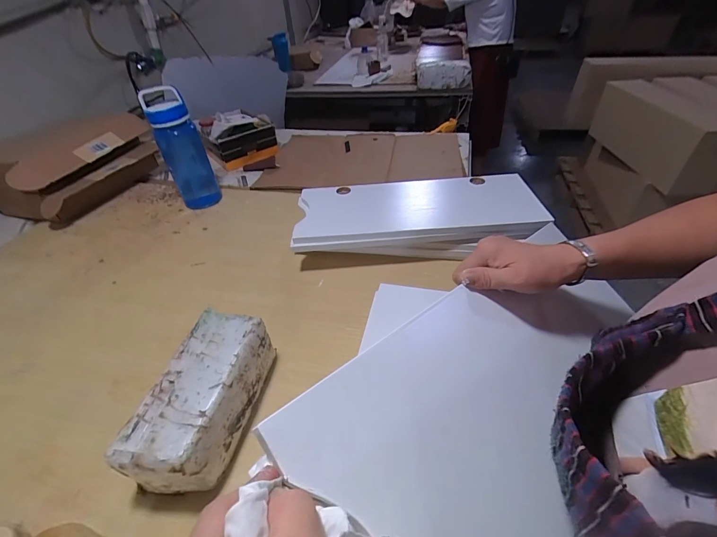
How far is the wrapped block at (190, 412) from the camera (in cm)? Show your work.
Opposite edges: (261, 319), (146, 490)
Real size ≈ 27.8 cm
Size in pixels = √((261 − 146)² + (490 − 319)²) = 206 px
Focal length ≈ 340 px
Distance from the camera = focal length × real size ÷ size in pixels = 340 × 27.8 ÷ 206 = 45.9 cm
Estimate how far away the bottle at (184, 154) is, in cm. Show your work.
Opposite edges: (154, 86), (209, 207)
Real size ≈ 35.4 cm
Size in pixels = √((209 − 154)² + (207 − 86)²) = 133 px
Distance from the camera = focal length × real size ÷ size in pixels = 340 × 35.4 ÷ 133 = 90.5 cm
